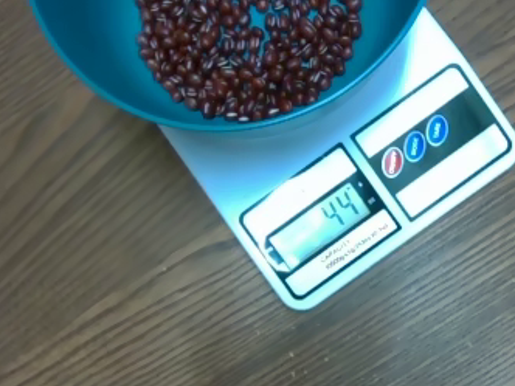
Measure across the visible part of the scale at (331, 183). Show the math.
True span: about 15.1 cm
Edges: (229, 224), (464, 59)
Span in the image = sqrt((464 - 229)^2 + (224 - 59)^2) = 287 px
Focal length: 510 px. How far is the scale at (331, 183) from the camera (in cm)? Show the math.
Distance from the camera = focal length * true span / span in the image = 510 * 15.1 / 287 = 26.8 cm
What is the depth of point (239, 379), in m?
0.28
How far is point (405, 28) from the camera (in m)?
0.19
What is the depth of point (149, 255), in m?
0.29
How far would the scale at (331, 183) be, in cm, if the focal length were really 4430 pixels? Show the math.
Distance from the camera = focal length * true span / span in the image = 4430 * 15.1 / 287 = 233.1 cm
